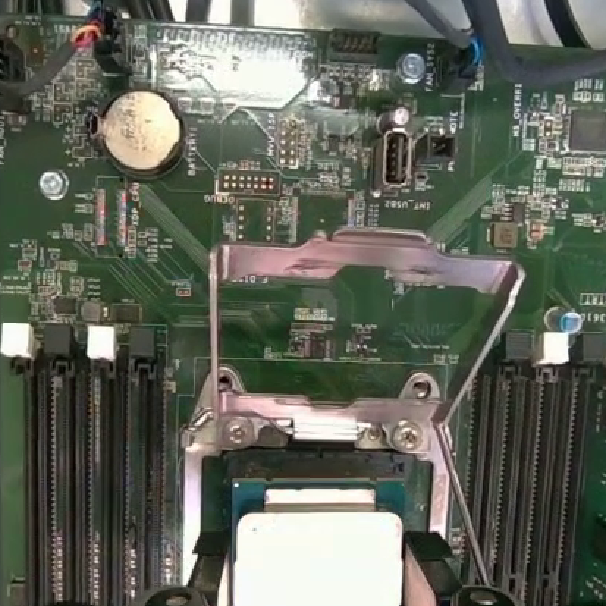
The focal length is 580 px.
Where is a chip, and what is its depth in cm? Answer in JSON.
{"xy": [587, 123], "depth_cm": 16.3}
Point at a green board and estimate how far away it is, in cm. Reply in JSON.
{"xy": [280, 109], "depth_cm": 15.8}
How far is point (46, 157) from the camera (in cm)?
15.5
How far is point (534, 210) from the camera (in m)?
0.164
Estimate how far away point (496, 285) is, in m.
0.118
